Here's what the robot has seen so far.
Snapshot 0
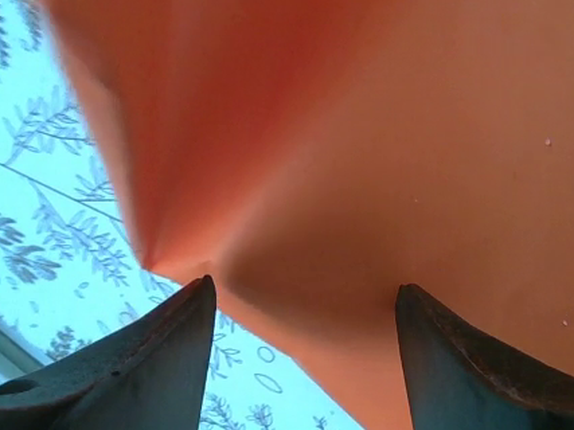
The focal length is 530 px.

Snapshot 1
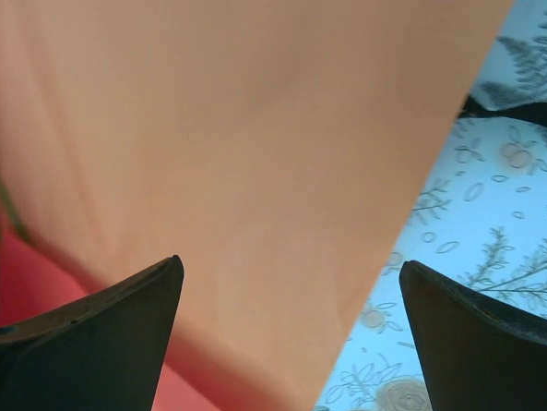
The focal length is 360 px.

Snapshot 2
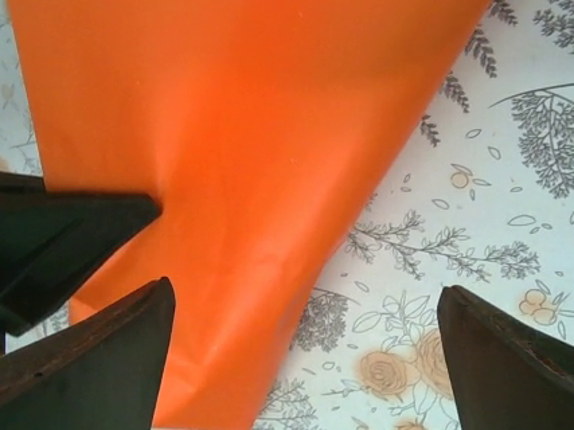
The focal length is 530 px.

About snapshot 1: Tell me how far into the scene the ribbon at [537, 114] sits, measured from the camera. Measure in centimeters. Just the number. 16.1
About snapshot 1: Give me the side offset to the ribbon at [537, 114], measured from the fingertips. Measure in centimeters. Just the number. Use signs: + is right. 11.0
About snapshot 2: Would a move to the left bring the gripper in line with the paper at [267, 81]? yes
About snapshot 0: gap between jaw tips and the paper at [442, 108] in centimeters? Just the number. 6.3
